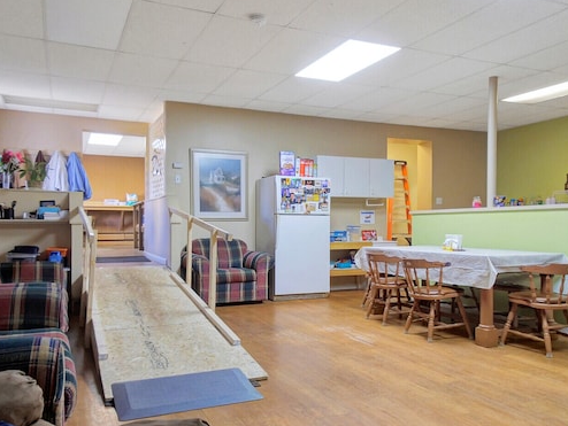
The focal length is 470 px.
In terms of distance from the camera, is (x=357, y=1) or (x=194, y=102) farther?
(x=194, y=102)

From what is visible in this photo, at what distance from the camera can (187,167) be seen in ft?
22.9

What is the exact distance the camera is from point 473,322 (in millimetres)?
5076

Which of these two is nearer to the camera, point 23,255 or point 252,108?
point 23,255

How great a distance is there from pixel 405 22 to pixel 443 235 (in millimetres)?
3120

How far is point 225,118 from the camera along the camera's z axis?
23.7ft

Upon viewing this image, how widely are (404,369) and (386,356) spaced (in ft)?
1.14

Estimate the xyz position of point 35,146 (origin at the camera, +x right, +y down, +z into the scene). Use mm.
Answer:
(-3970, -1057, 7535)

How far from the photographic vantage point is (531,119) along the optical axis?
813 cm

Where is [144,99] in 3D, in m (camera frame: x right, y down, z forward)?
(-1.99, -1.62, 6.75)

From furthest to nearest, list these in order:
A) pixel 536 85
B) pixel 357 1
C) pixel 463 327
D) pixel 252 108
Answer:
1. pixel 252 108
2. pixel 536 85
3. pixel 463 327
4. pixel 357 1

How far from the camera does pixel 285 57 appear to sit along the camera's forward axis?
16.5ft

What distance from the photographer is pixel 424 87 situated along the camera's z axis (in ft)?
20.0

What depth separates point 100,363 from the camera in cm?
326

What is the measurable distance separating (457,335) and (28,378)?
4056mm

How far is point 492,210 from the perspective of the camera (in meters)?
5.50

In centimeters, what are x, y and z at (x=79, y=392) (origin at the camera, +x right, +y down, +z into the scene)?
(-133, 117, 300)

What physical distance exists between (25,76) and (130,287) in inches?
111

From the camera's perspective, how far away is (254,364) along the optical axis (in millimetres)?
3400

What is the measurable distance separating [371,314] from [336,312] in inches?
17.6

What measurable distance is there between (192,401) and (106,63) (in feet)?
12.9

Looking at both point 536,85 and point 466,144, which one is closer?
point 536,85

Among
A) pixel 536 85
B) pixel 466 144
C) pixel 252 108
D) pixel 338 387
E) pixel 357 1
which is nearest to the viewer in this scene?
pixel 338 387
